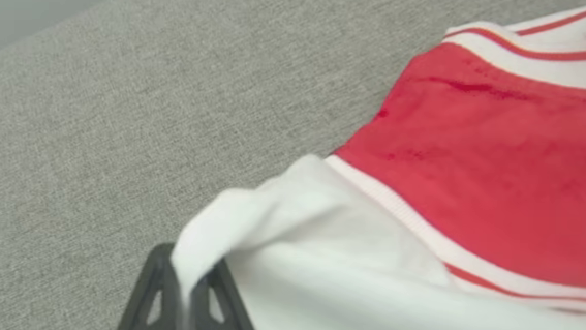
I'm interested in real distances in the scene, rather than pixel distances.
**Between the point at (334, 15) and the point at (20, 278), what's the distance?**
about 174 mm

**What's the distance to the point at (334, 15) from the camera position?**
about 240 mm

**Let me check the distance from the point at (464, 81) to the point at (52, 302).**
about 167 mm

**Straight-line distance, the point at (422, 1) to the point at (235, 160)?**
about 107 mm

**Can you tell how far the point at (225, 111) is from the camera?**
about 212 mm

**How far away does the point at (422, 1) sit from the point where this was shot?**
about 238 mm

